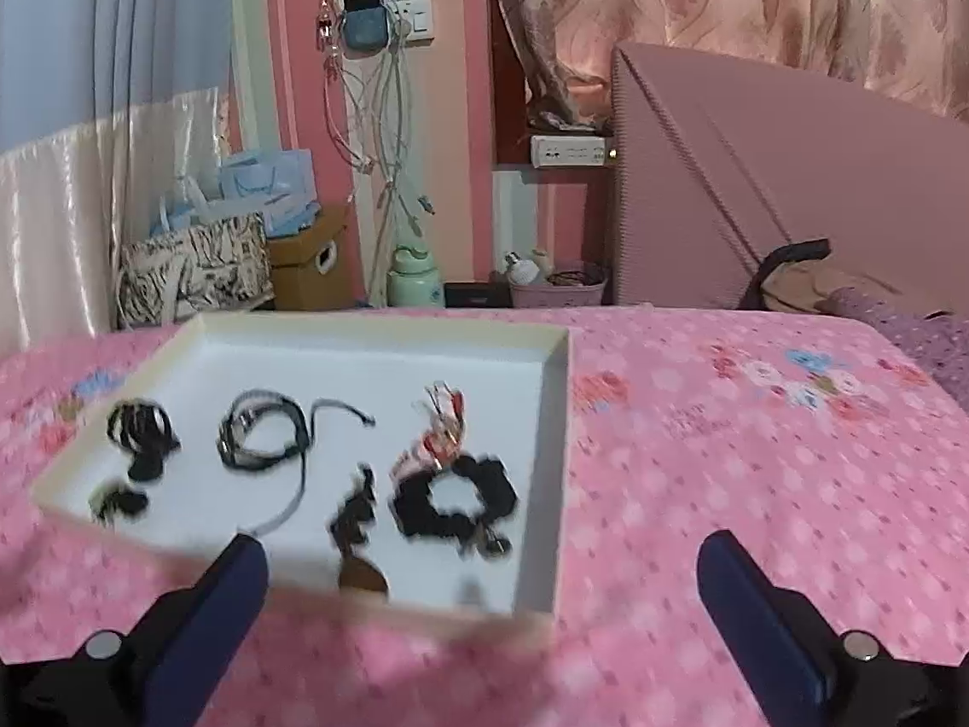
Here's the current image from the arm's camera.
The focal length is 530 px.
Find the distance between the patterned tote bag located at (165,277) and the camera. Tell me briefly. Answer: Approximately 66.7 cm.
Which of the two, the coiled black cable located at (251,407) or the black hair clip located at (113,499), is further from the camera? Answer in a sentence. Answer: I think the coiled black cable.
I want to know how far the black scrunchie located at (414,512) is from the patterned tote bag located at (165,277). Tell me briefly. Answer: About 62.5 cm, straight-line.
